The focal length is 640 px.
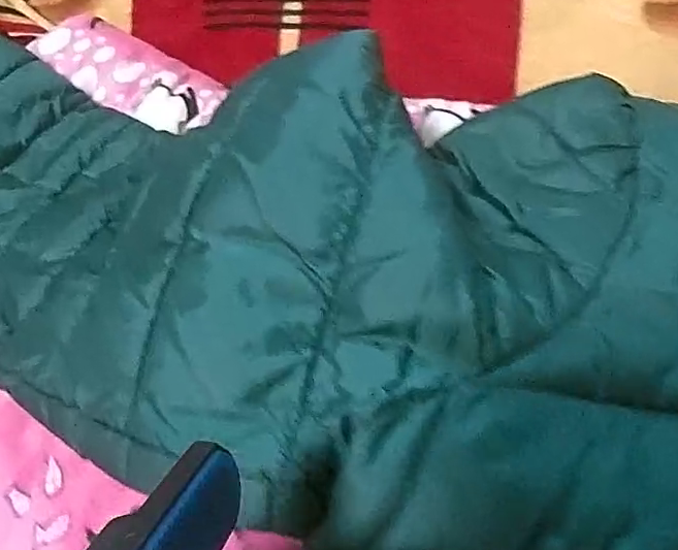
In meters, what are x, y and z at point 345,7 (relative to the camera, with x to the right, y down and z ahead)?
(-0.002, -0.150, 0.339)

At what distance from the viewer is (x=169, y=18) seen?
391mm

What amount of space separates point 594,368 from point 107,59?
33.7 cm

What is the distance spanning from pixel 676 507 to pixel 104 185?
10.33 inches

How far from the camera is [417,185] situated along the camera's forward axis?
185mm

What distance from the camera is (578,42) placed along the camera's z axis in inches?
11.29

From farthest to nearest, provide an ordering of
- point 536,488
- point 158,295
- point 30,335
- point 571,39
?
1. point 571,39
2. point 30,335
3. point 158,295
4. point 536,488

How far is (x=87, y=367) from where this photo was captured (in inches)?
7.32

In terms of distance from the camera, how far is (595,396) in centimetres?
15.4

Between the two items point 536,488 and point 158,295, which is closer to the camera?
point 536,488

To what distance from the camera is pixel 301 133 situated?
7.64 inches

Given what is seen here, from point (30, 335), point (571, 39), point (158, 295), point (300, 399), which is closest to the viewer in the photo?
point (300, 399)

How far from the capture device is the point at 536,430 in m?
0.149

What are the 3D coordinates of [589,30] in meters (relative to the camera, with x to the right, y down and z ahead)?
(0.119, -0.123, 0.282)

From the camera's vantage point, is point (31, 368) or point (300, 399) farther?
point (31, 368)

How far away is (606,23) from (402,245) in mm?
189

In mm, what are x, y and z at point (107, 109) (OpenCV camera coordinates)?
(-133, -90, 334)

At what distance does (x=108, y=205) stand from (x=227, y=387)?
13.9cm

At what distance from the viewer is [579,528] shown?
5.22 inches

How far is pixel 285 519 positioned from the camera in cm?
15.2

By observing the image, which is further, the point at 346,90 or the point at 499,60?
the point at 499,60

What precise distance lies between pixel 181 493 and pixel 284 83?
148 millimetres

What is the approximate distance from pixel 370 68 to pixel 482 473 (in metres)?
0.136
